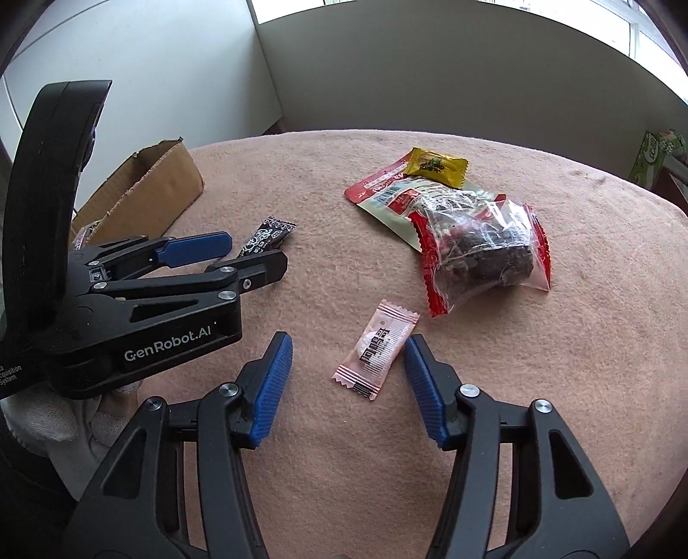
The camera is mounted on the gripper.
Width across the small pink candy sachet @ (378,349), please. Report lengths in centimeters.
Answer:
2.0 centimeters
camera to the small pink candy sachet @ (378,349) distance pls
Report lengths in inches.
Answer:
That's 4.8 inches.
